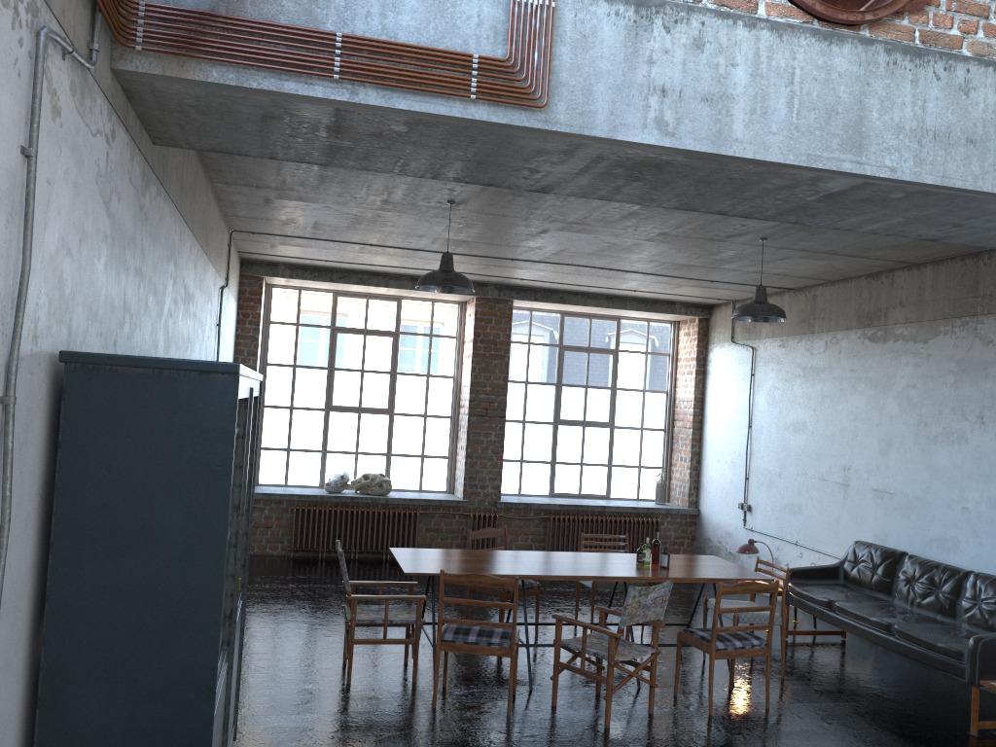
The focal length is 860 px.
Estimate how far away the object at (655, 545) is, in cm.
755.3
